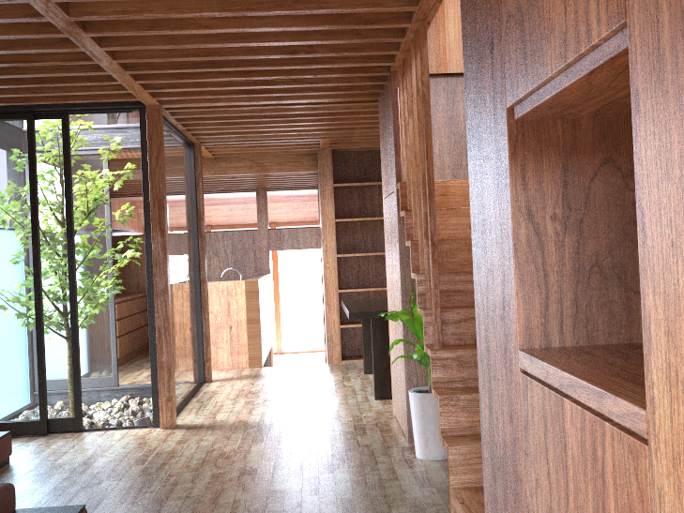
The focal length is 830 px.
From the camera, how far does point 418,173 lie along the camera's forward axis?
14.4ft

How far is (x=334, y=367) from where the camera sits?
864 centimetres

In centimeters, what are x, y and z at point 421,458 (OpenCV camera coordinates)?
(45, 114, 470)

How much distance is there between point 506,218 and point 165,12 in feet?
7.11

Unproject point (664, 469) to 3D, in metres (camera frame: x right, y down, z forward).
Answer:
(0.50, 0.33, 1.29)

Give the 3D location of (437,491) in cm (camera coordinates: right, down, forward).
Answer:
(47, 115, 406)

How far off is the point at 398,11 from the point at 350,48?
60 centimetres

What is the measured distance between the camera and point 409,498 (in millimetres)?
3987

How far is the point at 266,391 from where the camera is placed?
7321 millimetres

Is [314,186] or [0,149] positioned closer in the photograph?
[0,149]

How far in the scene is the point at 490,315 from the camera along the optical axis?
253 cm

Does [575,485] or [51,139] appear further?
[51,139]

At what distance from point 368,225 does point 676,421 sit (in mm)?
8087

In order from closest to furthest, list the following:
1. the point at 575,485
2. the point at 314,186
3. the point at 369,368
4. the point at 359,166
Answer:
the point at 575,485 → the point at 369,368 → the point at 359,166 → the point at 314,186

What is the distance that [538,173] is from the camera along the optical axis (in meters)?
2.20

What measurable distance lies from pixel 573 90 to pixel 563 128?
43 cm

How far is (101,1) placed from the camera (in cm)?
372

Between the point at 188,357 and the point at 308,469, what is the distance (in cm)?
286

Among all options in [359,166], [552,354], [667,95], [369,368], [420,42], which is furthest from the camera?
[359,166]

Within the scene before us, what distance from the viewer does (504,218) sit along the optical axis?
7.47ft

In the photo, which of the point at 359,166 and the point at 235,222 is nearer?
the point at 359,166

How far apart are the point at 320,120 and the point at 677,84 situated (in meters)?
5.97

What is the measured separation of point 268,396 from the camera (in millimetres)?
7071
